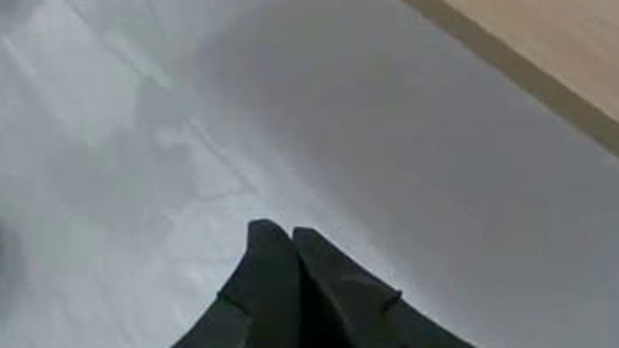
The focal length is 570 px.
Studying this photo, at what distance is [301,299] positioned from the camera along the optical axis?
0.084 m

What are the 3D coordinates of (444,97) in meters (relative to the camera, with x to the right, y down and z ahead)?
(0.076, -0.045, 0.339)

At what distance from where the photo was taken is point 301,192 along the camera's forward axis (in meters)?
0.313

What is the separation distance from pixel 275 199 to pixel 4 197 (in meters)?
0.159

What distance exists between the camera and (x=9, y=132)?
33.2 cm

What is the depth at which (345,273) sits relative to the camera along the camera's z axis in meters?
0.085

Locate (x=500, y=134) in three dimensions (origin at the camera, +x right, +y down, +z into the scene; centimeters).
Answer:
(10.3, -2.2, 32.7)

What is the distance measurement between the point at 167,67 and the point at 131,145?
0.193 ft

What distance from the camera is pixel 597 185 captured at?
31.2 cm

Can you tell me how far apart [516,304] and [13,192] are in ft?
0.904

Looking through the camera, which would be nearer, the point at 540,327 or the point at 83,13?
the point at 540,327

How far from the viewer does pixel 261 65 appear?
35.1cm

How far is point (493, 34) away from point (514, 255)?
16.0 centimetres

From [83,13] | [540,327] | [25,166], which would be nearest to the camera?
[540,327]

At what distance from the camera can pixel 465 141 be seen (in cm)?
32.5

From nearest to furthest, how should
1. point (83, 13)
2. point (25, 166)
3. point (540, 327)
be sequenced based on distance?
point (540, 327), point (25, 166), point (83, 13)

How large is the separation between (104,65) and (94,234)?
117 millimetres

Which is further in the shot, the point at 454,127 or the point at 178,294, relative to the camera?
the point at 454,127

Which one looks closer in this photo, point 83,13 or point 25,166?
point 25,166

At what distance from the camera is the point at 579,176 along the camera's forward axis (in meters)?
0.315

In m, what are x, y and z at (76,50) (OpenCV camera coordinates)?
(-0.156, -0.083, 0.361)

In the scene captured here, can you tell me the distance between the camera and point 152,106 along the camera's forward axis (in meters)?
0.339

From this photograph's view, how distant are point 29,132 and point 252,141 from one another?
140 mm
